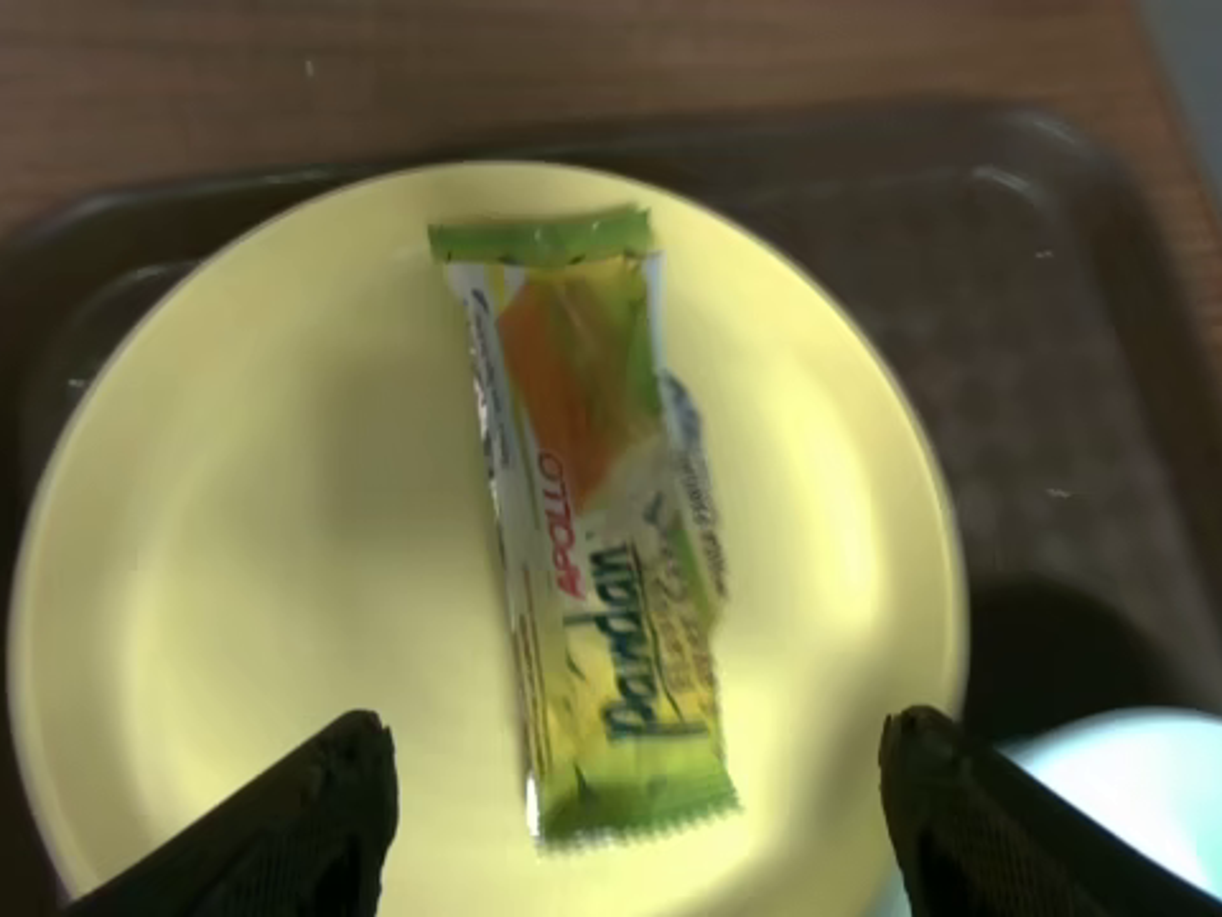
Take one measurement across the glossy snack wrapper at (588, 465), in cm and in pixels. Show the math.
Physical size ≈ 13.0 cm
Edge pixels: (546, 223), (651, 828)
Apparent size = √((651 − 546)² + (828 − 223)²) = 614 px
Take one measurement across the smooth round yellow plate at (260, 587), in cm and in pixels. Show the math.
Physical size ≈ 18.3 cm
Edge pixels: (26, 540), (953, 540)
Apparent size = 953 − 26 = 927 px
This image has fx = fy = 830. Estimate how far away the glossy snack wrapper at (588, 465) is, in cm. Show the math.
Distance = focal length × physical size ÷ apparent size = 830 × 13.0 ÷ 614 = 17.6 cm
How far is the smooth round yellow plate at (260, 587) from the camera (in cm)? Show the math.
Distance = focal length × physical size ÷ apparent size = 830 × 18.3 ÷ 927 = 16.4 cm
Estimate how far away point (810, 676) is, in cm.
18.5
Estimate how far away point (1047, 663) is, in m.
0.20
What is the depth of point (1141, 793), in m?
0.18
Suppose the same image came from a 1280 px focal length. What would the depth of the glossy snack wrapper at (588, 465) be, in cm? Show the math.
Distance = focal length × physical size ÷ apparent size = 1280 × 13.0 ÷ 614 = 27.1 cm
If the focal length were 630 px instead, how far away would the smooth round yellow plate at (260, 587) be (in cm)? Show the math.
Distance = focal length × physical size ÷ apparent size = 630 × 18.3 ÷ 927 = 12.4 cm
